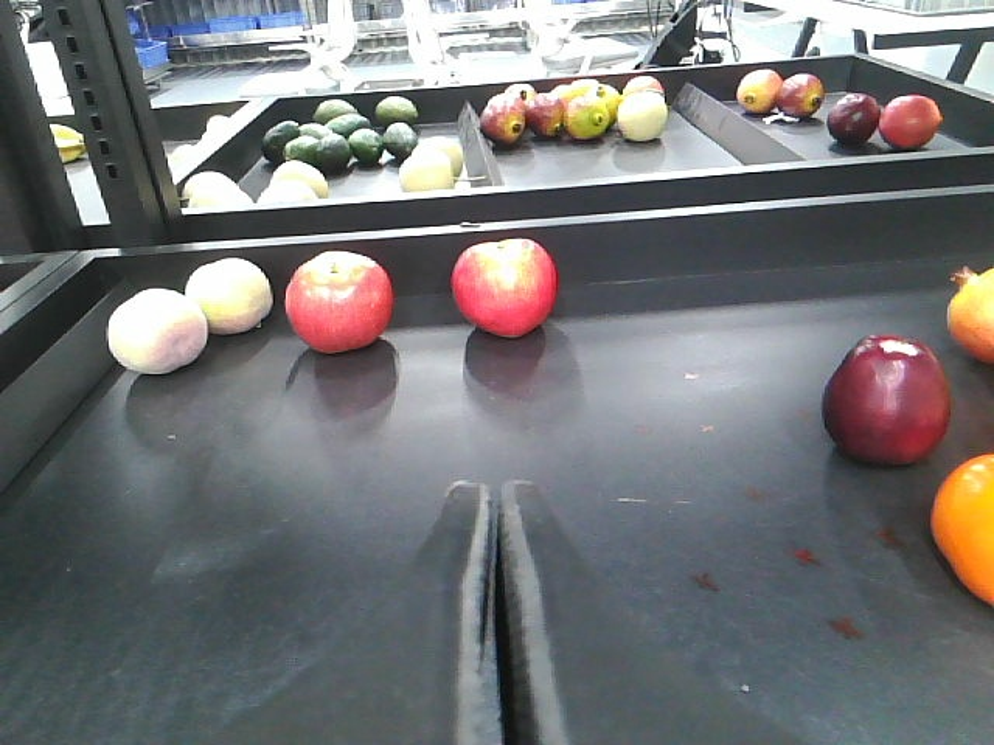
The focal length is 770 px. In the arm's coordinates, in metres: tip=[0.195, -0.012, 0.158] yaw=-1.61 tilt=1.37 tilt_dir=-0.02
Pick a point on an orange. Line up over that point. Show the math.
Orange: at (971, 530)
Spot straight below the gripper: below the picture
Error right in the picture ~ 0.245 m
Error up in the picture ~ 0.207 m
Picture right, in the arm's axes = (cos(yaw), sin(yaw)) = (cos(-1.61), sin(-1.61)) = (-0.039, -0.999)
Picture up, in the arm's axes = (-sin(yaw), cos(yaw)) = (0.999, -0.039)
Move = error right * picture right + error up * picture up = 0.245 * (-0.039, -0.999) + 0.207 * (0.999, -0.039) = (0.197, -0.253) m
Goal = tip + move = (0.195, -0.012) + (0.197, -0.253) = (0.392, -0.265) m
Distance to move = sqrt(0.197**2 + (-0.253)**2) = 0.321 m
Lined up to begin with (within 0.02 m)? 0.321 >= 0.02, so no
